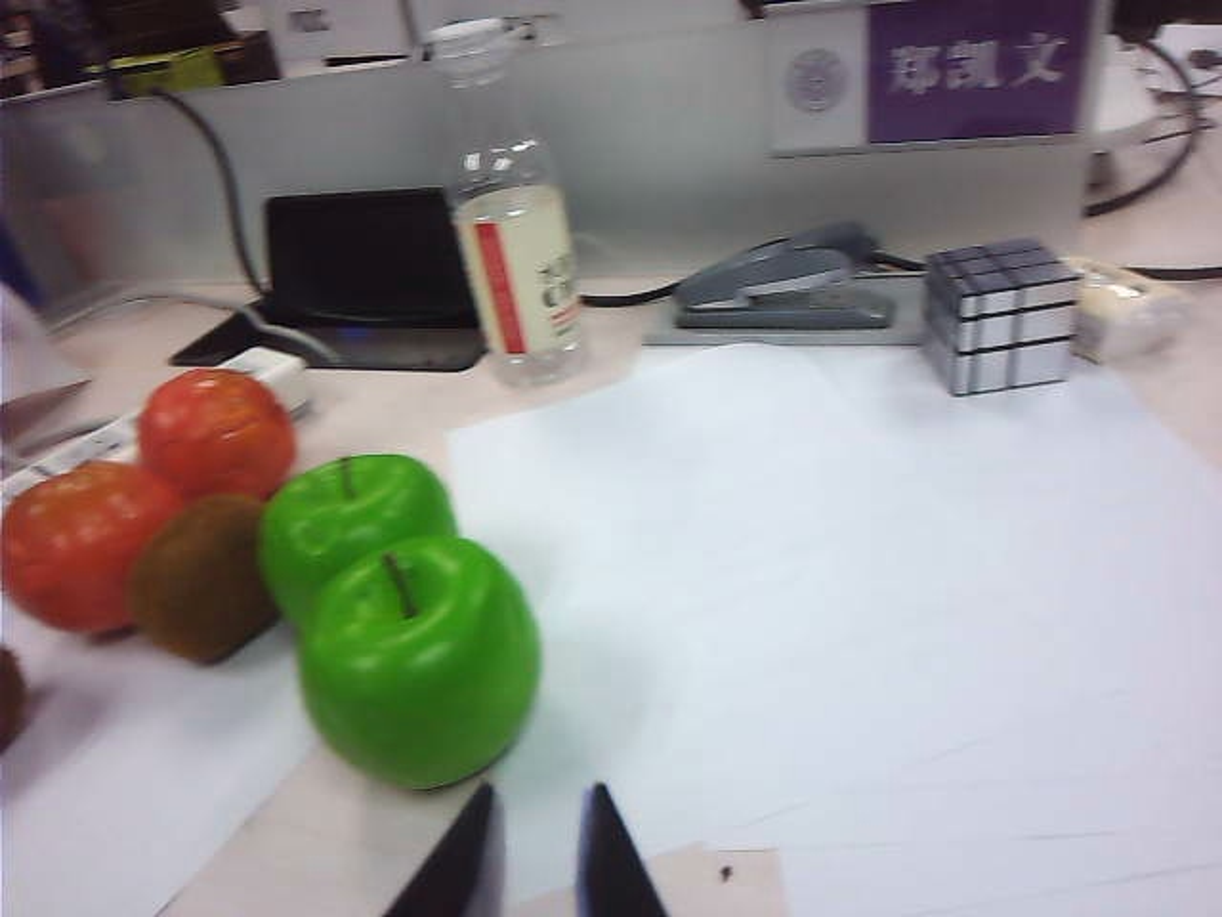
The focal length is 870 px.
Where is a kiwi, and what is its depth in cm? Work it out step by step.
Pixel: (201, 602)
Edge pixels: (188, 504), (210, 661)
Size in the image = √((210 - 188)² + (661 - 504)²) = 159 px
Physical size ≈ 6.7 cm
Distance = focal length · physical size / size in the image = 870 · 6.7 / 159 = 36.7 cm
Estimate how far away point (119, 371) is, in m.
0.67
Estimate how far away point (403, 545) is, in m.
0.30
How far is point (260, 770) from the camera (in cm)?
32.4
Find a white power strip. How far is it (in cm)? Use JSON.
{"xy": [281, 371], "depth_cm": 53.8}
